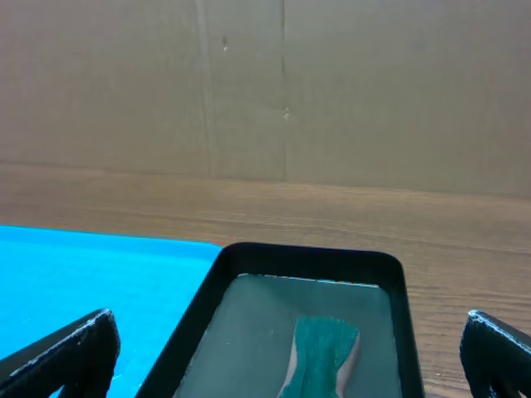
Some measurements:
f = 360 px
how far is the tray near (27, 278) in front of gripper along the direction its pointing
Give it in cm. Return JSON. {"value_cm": 26.2}
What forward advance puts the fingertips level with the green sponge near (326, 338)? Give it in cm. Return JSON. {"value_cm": 14.3}
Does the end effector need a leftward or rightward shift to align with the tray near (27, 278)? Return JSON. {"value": "left"}
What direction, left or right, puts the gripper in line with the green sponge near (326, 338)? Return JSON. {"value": "right"}
